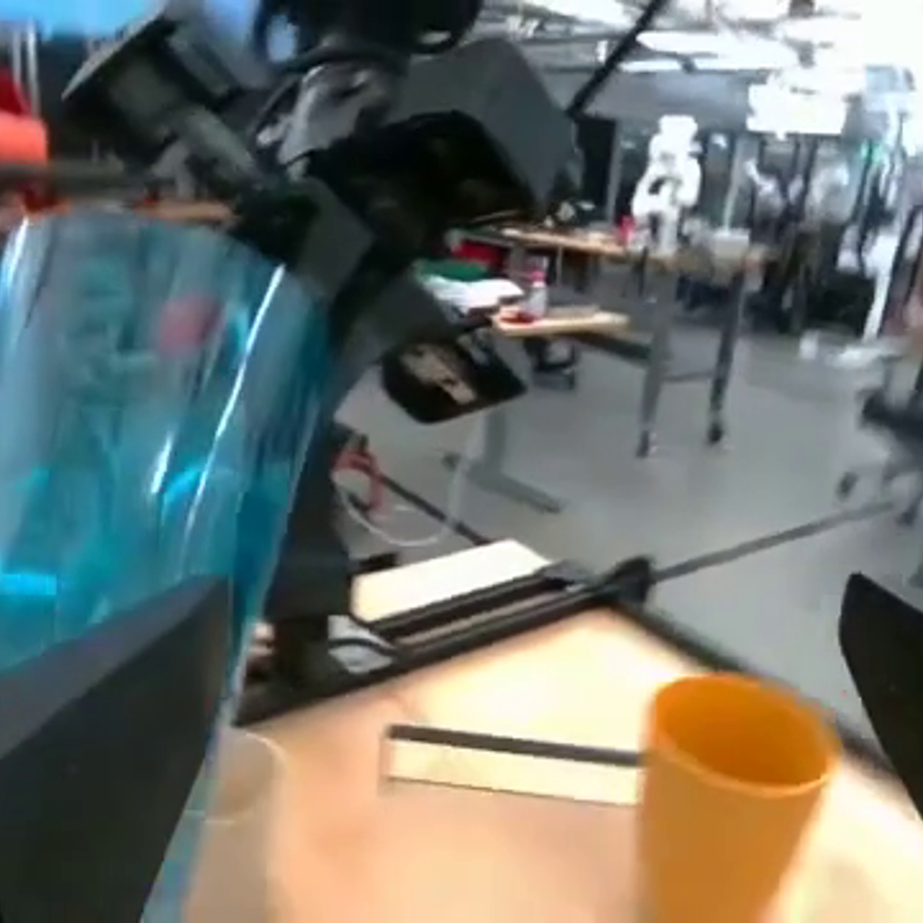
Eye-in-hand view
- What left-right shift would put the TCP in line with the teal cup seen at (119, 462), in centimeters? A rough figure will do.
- I'd say 8 centimeters left.
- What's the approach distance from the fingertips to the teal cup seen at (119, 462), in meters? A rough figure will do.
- 0.07 meters.
